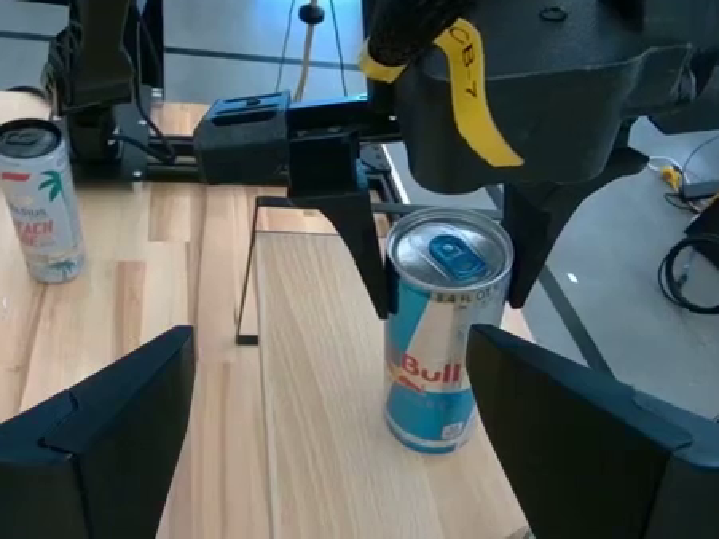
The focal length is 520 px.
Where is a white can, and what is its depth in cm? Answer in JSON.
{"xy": [29, 142], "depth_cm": 41.8}
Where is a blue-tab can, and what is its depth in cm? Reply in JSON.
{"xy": [450, 246], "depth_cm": 22.0}
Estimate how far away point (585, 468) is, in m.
0.072
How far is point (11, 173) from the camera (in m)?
0.413
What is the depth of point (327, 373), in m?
0.322
